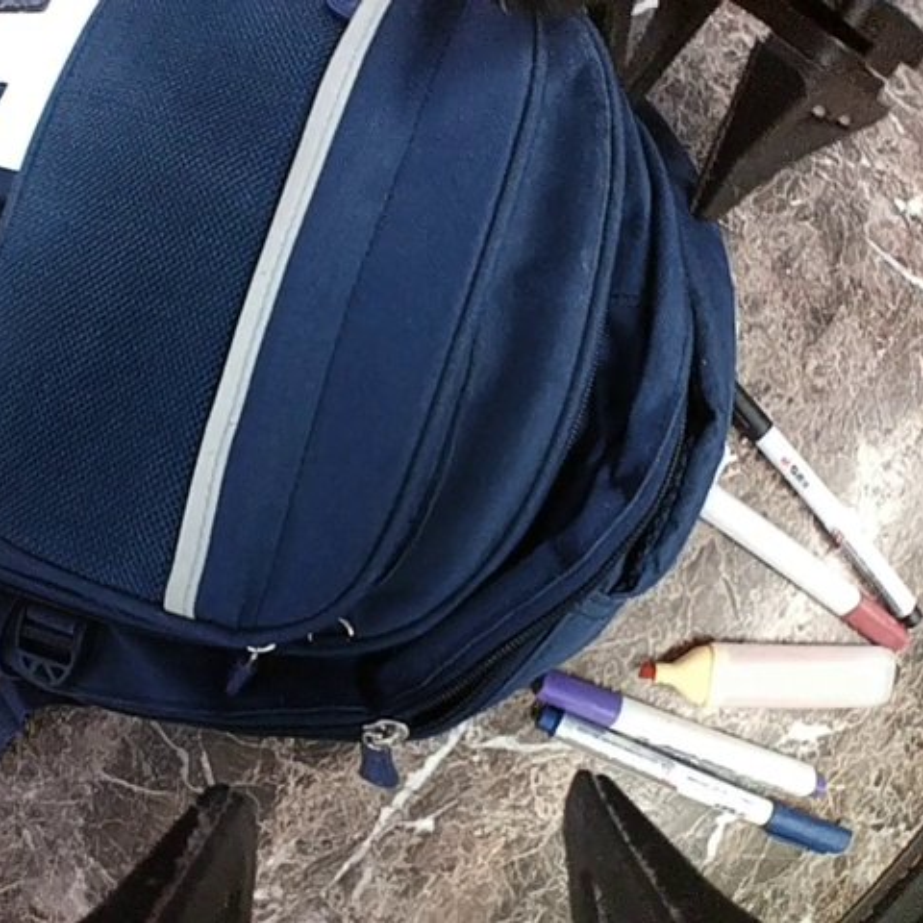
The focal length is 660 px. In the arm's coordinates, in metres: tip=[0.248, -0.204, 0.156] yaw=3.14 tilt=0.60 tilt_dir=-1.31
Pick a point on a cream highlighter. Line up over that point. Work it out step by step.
Cream highlighter: pixel (787, 673)
Spot straight below the gripper: (465, 698)
Gap right in the picture ~ 0.114 m
Gap up in the picture ~ -0.006 m (measured parallel to the ground, though from here the point appears above the landing spot)
Picture right, in the arm's axes = (cos(yaw), sin(yaw)) = (cos(3.14), sin(3.14)) = (-1.000, 0.002)
Picture up, in the arm's axes = (-sin(yaw), cos(yaw)) = (-0.002, -1.000)
Move = gap right * picture right + gap up * picture up = 0.114 * (-1.000, 0.002) + (-0.006) * (-0.002, -1.000) = (-0.114, 0.006) m
Goal = tip + move = (0.248, -0.204) + (-0.114, 0.006) = (0.134, -0.198) m
Distance to move = sqrt((-0.114)**2 + 0.006**2) = 0.114 m
Lined up to begin with (within 0.02 m)? 0.114 >= 0.02, so no
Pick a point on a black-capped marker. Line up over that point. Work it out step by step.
Black-capped marker: pixel (818, 500)
Spot straight below the gripper: (465, 698)
Gap right in the picture ~ 0.130 m
Gap up in the picture ~ 0.056 m
Picture right, in the arm's axes = (cos(yaw), sin(yaw)) = (cos(3.14), sin(3.14)) = (-1.000, 0.002)
Picture up, in the arm's axes = (-sin(yaw), cos(yaw)) = (-0.002, -1.000)
Move = gap right * picture right + gap up * picture up = 0.130 * (-1.000, 0.002) + 0.056 * (-0.002, -1.000) = (-0.130, -0.056) m
Goal = tip + move = (0.248, -0.204) + (-0.130, -0.056) = (0.118, -0.260) m
Distance to move = sqrt((-0.130)**2 + (-0.056)**2) = 0.142 m
Lined up to begin with (within 0.02 m)? 0.142 >= 0.02, so no
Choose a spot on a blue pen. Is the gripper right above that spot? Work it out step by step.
Blue pen: pixel (700, 789)
Spot straight below the gripper: (465, 698)
Gap right in the picture ~ 0.083 m
Gap up in the picture ~ -0.047 m
Picture right, in the arm's axes = (cos(yaw), sin(yaw)) = (cos(3.14), sin(3.14)) = (-1.000, 0.002)
Picture up, in the arm's axes = (-sin(yaw), cos(yaw)) = (-0.002, -1.000)
Move = gap right * picture right + gap up * picture up = 0.083 * (-1.000, 0.002) + (-0.047) * (-0.002, -1.000) = (-0.083, 0.047) m
Goal = tip + move = (0.248, -0.204) + (-0.083, 0.047) = (0.165, -0.157) m
Distance to move = sqrt((-0.083)**2 + 0.047**2) = 0.095 m
Lined up (within 0.02 m)? 0.095 >= 0.02, so no
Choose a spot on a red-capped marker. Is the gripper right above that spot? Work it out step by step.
Red-capped marker: pixel (798, 570)
Spot straight below the gripper: (465, 698)
Gap right in the picture ~ 0.122 m
Gap up in the picture ~ 0.031 m
Picture right, in the arm's axes = (cos(yaw), sin(yaw)) = (cos(3.14), sin(3.14)) = (-1.000, 0.002)
Picture up, in the arm's axes = (-sin(yaw), cos(yaw)) = (-0.002, -1.000)
Move = gap right * picture right + gap up * picture up = 0.122 * (-1.000, 0.002) + 0.031 * (-0.002, -1.000) = (-0.122, -0.031) m
Goal = tip + move = (0.248, -0.204) + (-0.122, -0.031) = (0.126, -0.235) m
Distance to move = sqrt((-0.122)**2 + (-0.031)**2) = 0.126 m
Lined up (within 0.02 m)? 0.126 >= 0.02, so no
